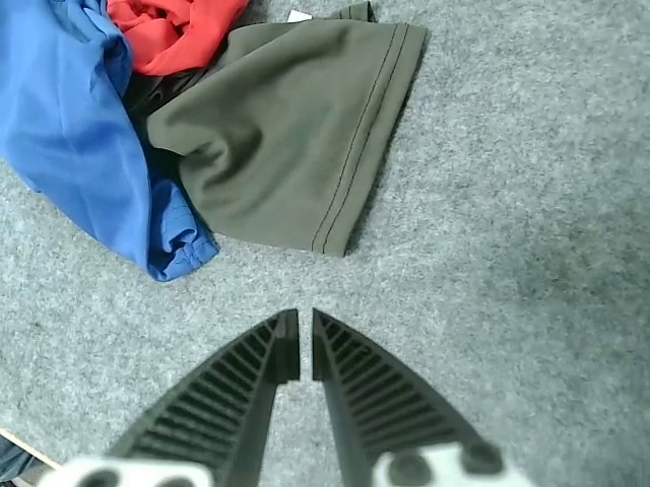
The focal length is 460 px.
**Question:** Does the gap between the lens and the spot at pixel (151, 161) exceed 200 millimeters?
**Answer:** Yes.

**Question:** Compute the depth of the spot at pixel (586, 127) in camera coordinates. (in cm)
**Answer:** 23.5 centimeters.

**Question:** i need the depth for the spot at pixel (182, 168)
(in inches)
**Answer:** 11.5 inches.

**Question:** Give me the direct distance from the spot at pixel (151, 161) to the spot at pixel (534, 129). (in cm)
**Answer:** 22.1 centimeters.

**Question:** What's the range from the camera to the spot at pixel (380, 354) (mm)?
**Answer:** 109 millimeters.

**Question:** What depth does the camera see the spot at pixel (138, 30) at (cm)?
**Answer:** 28.0 centimeters.

